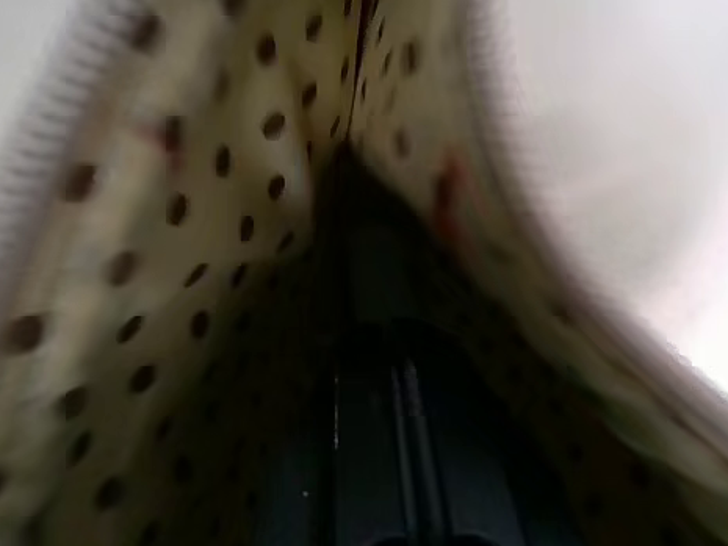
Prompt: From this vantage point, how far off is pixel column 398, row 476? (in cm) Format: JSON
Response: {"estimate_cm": 6.0}

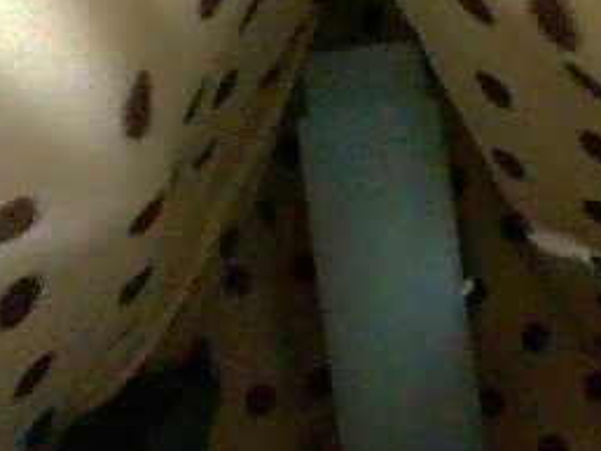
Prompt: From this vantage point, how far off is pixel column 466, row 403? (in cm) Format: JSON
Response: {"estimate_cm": 9.9}

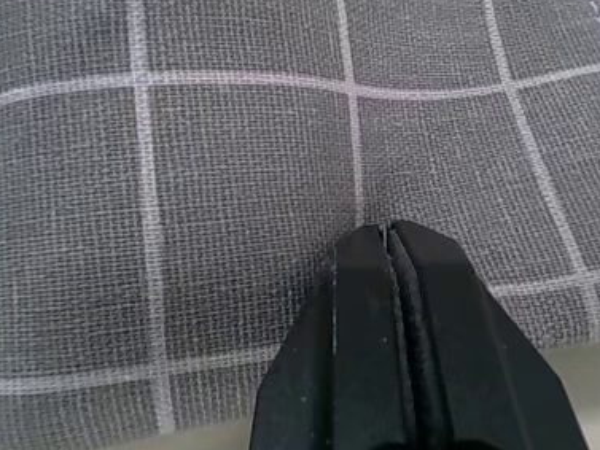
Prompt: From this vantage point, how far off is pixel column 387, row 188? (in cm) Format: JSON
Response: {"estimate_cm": 10.1}

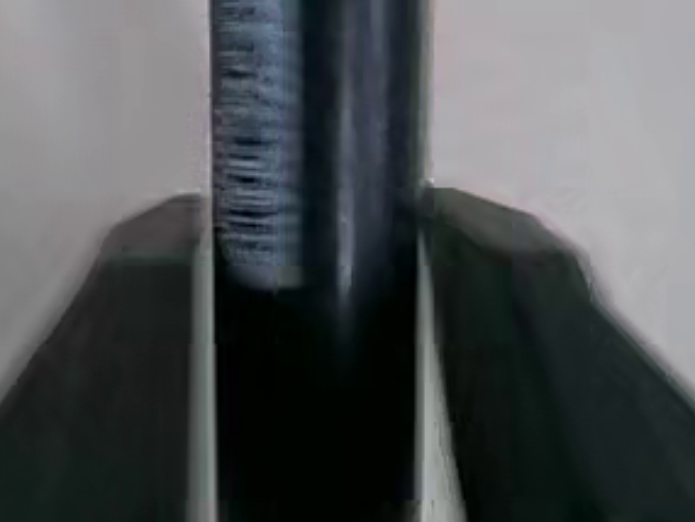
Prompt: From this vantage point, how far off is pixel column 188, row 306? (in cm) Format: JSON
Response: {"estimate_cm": 7.5}

